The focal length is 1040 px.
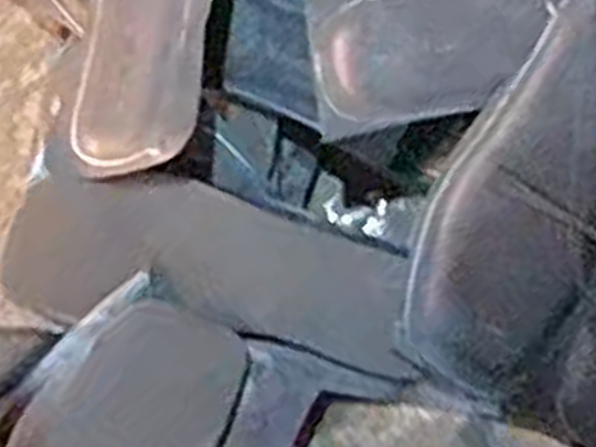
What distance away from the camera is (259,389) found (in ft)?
1.957

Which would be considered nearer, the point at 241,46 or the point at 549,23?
the point at 549,23

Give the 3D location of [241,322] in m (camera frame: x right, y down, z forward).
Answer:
(-0.031, 0.055, 0.593)

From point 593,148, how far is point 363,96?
0.433ft

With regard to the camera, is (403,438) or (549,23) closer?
(549,23)

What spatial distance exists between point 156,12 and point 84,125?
0.078m

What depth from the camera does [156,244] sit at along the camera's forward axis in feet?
1.966

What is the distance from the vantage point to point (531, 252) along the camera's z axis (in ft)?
1.868

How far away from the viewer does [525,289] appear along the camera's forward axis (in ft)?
1.890

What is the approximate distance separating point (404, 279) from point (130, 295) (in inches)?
6.04

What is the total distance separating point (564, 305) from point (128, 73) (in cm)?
28.4

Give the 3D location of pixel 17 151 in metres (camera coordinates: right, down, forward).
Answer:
(-0.177, -0.046, 0.687)

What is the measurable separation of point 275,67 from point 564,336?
0.232 m

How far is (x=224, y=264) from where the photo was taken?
0.596m

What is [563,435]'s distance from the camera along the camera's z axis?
1.926 ft

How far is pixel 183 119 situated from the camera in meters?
0.590

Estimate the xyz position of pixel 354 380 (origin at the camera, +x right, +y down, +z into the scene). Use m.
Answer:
(0.033, 0.090, 0.600)

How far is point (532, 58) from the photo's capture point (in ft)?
1.797

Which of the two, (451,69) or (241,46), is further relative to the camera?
(241,46)

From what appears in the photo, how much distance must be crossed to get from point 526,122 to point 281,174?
0.513ft

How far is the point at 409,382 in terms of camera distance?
599 millimetres
